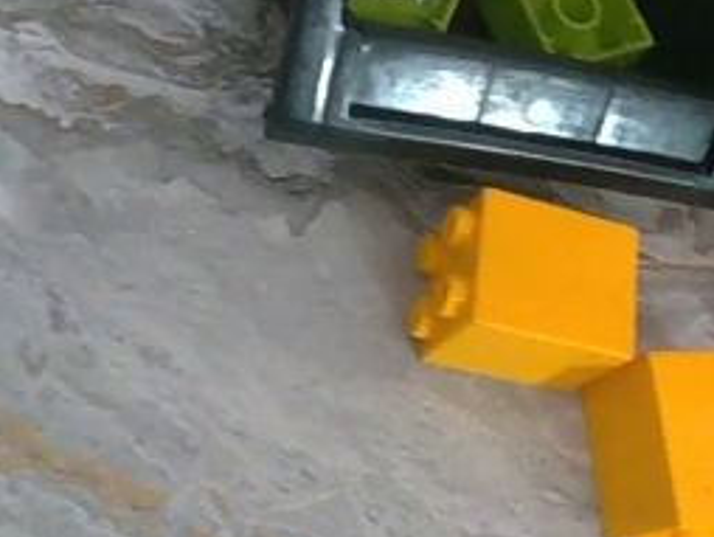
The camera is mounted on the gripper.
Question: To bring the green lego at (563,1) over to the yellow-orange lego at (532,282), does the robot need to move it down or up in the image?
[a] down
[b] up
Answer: [a]

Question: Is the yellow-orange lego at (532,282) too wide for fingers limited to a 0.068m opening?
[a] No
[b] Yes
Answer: [a]

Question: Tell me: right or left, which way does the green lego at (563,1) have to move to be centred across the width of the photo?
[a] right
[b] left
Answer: [b]

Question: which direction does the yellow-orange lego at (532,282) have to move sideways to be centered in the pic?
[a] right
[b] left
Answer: [b]

